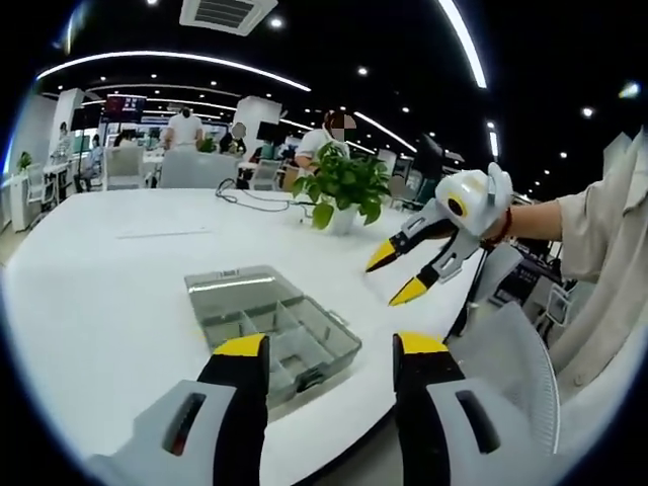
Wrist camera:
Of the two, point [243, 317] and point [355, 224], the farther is point [355, 224].
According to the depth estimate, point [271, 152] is 366 centimeters from the camera.
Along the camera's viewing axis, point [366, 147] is 538 centimeters out.
